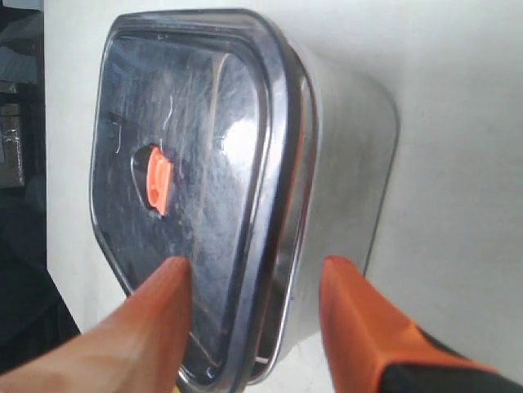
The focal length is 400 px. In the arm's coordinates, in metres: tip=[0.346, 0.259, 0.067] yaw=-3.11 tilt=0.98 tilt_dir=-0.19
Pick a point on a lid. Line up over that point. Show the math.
Lid: at (197, 164)
Where the gripper would land: (297, 275)
Error right in the image ≈ -0.047 m
Error up in the image ≈ 0.032 m
Image right, in the arm's axes = (cos(yaw), sin(yaw)) = (cos(-3.11), sin(-3.11)) = (-1.000, -0.032)
Image up, in the arm's axes = (-sin(yaw), cos(yaw)) = (0.032, -1.000)
Move = error right × image right + error up × image up = -0.047 × (-1.000, -0.032) + 0.032 × (0.032, -1.000) = (0.048, -0.030) m
Goal = tip + move = (0.346, 0.259) + (0.048, -0.030) = (0.394, 0.229) m
Length of the move = √(0.048² + (-0.030)²) = 0.057 m
Already lined up (within 0.02 m)? 0.057 ≥ 0.02, so no
